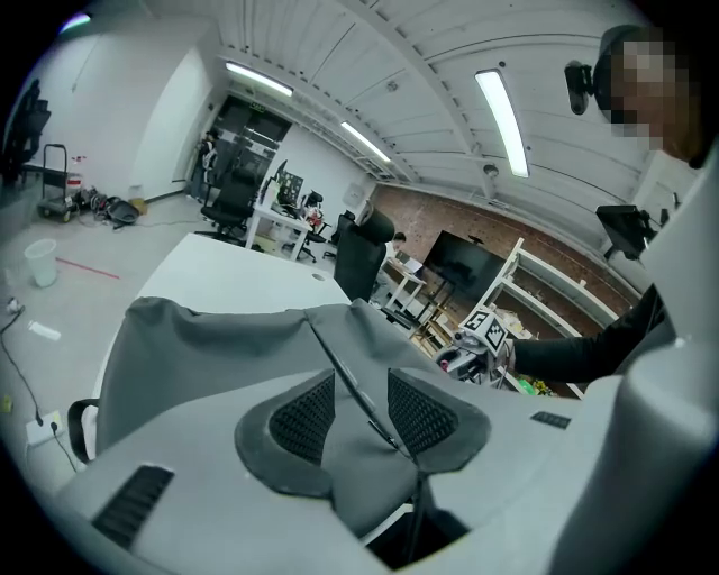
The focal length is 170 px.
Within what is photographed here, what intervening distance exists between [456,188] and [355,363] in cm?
407.9

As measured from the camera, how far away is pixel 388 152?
3113mm

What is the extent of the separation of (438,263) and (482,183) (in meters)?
1.548

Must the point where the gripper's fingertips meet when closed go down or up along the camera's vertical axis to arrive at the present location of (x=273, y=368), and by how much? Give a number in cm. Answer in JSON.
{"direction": "down", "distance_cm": 4.4}

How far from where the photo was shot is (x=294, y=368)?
19.3 cm

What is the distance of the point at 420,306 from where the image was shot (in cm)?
304.3

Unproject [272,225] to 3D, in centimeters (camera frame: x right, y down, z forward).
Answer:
(-138.3, -99.0, 240.6)

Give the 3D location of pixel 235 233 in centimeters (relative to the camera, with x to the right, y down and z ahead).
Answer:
(-191.0, -84.2, 218.6)

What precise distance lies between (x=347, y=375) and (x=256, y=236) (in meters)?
2.725

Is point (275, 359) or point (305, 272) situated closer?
point (275, 359)

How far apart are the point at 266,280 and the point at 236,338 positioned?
14.19 inches

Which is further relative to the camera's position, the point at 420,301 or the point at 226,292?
the point at 420,301

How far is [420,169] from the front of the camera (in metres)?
3.393

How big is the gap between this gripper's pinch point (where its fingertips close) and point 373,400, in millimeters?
111

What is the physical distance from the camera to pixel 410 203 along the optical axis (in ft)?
12.976

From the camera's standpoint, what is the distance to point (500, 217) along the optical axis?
2.351 m

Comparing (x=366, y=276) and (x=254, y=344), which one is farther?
(x=366, y=276)

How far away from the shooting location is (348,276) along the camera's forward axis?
880 mm

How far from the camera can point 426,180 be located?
12.100 ft

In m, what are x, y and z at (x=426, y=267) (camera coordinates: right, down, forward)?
(1.165, -0.361, 2.895)

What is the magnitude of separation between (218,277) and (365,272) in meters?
0.762

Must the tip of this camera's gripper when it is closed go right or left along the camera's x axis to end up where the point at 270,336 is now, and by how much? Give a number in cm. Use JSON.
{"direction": "left", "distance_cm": 13.1}

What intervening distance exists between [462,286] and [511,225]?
1432 mm

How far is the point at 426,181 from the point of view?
12.088 feet

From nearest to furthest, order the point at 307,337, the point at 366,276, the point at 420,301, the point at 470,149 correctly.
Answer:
the point at 307,337, the point at 366,276, the point at 470,149, the point at 420,301

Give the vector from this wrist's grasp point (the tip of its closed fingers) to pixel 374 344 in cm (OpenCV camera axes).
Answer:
(1.5, 3.8, 15.9)

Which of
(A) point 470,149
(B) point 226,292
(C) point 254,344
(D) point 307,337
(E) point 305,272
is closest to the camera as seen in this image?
(C) point 254,344
